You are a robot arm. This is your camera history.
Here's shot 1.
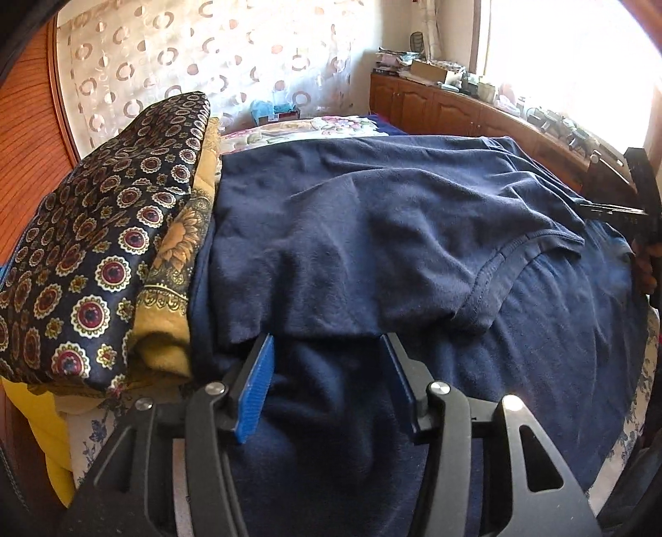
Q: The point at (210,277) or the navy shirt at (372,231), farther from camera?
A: The navy shirt at (372,231)
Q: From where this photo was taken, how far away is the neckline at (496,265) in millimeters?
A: 144 mm
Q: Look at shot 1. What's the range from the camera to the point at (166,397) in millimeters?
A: 98 mm
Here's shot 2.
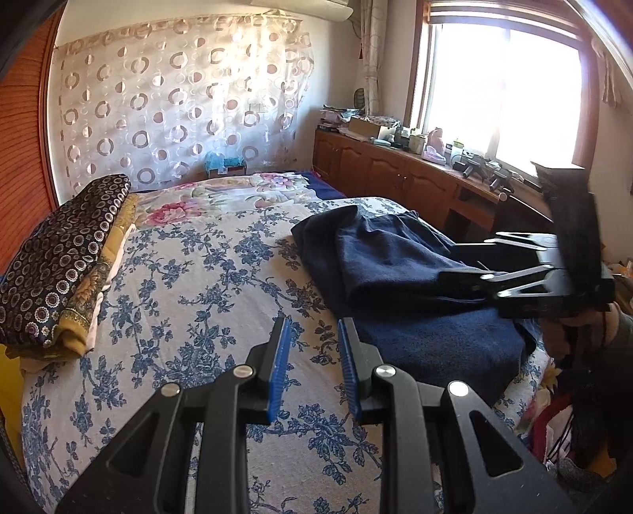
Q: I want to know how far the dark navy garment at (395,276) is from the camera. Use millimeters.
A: 230 mm
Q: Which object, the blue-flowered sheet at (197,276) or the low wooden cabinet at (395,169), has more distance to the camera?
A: The low wooden cabinet
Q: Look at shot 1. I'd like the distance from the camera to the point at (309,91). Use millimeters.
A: 1577 mm
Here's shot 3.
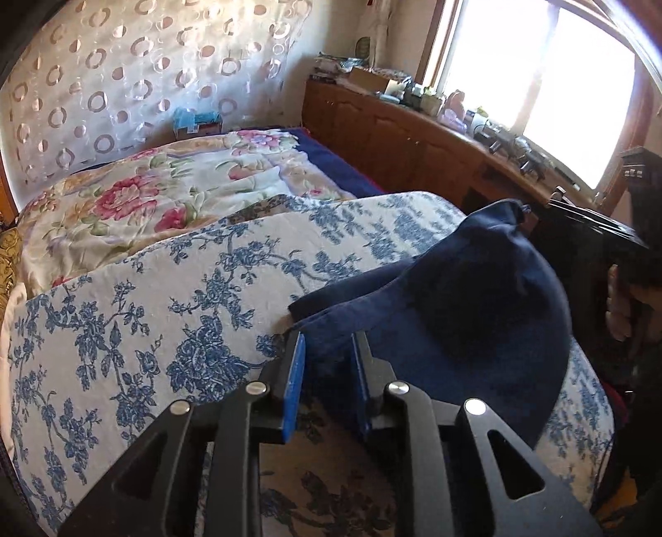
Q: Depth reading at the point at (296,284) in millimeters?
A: 178 mm
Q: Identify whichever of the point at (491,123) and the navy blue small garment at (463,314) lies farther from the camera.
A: The point at (491,123)
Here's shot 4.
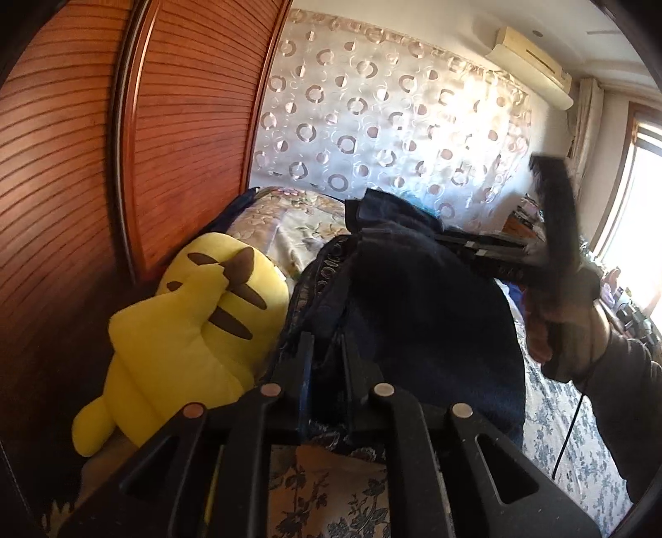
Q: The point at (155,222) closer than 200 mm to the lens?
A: No
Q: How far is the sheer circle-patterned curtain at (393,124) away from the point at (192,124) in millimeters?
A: 1539 mm
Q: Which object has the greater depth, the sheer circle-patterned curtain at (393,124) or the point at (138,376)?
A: The sheer circle-patterned curtain at (393,124)
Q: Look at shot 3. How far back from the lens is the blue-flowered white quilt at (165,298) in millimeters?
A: 147 mm
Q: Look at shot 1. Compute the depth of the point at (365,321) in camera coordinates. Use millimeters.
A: 122 mm
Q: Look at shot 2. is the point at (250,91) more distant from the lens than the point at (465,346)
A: Yes
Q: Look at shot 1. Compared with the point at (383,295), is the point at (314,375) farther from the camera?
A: No
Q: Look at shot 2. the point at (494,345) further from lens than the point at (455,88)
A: No
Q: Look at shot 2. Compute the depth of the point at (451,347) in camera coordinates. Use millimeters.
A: 178 mm
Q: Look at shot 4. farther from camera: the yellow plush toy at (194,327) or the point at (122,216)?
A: The point at (122,216)
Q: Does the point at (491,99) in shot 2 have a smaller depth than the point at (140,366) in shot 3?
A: No
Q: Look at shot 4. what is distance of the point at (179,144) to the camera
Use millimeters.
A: 478 mm
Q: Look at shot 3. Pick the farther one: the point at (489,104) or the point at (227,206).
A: The point at (489,104)
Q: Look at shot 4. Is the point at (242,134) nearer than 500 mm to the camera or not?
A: No
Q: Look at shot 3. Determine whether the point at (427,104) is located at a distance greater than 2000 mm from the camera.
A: No
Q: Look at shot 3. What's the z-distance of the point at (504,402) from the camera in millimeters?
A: 105 mm
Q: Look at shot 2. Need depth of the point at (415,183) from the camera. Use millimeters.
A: 1350 mm
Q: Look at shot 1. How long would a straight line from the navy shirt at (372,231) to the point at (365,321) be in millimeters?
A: 61 mm
